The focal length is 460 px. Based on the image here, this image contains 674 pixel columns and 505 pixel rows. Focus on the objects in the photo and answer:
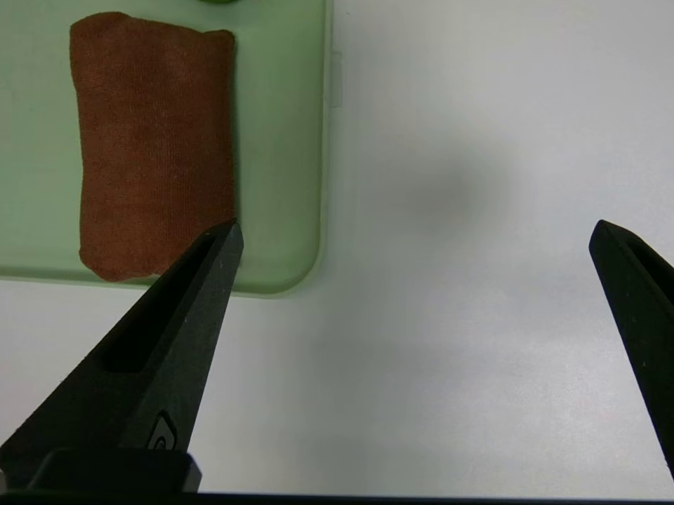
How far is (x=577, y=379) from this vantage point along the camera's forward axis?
0.235m

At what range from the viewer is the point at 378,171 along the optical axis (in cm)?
26.0

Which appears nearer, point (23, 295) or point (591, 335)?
point (591, 335)

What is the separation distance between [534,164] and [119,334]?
22.1 cm

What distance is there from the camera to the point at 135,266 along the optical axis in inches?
9.83

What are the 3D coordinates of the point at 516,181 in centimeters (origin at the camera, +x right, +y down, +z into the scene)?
(9.8, -3.9, 24.2)

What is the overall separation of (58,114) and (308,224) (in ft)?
0.599

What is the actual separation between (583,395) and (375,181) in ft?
0.536

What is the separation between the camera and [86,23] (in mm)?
242

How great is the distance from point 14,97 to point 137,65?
0.139m

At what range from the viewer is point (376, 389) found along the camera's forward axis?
0.859 feet

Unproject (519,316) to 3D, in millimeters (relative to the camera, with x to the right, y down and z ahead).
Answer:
(100, 35, 242)

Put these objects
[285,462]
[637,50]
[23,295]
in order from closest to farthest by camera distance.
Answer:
[637,50] < [285,462] < [23,295]

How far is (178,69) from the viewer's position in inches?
9.51

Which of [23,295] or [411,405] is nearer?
[411,405]

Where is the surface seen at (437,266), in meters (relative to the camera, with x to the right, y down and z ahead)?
(0.057, 0.008, 0.253)

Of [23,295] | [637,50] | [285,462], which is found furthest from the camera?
[23,295]

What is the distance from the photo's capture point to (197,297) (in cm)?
9.9

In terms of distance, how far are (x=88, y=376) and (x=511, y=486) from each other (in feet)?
0.792

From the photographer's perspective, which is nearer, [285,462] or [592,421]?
[592,421]

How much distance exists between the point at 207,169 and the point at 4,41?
19.0 centimetres

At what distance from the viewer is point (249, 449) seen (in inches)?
11.12

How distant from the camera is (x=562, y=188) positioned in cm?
23.6
